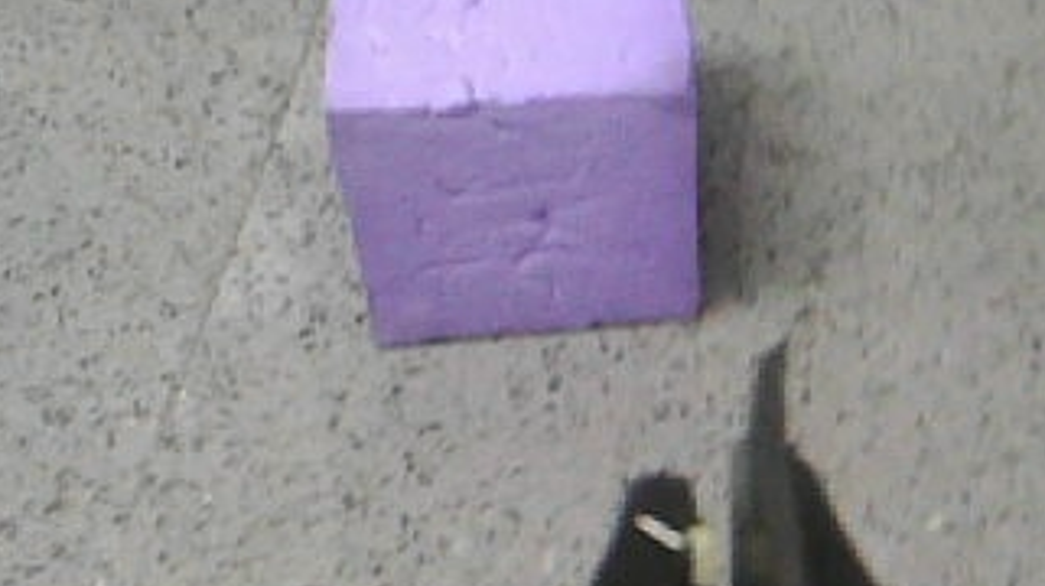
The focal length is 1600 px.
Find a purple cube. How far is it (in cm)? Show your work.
Position in the image: (506, 79)
Edge pixels: (327, 111), (694, 97)
Apparent span = √((694 - 327)² + (111 - 97)²) = 367 px
Actual span ≈ 5.7 cm
Distance from the camera = focal length · actual span / apparent span = 1600 · 5.7 / 367 = 24.9 cm
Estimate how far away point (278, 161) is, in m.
0.32
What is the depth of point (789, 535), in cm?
9.8
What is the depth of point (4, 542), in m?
0.26
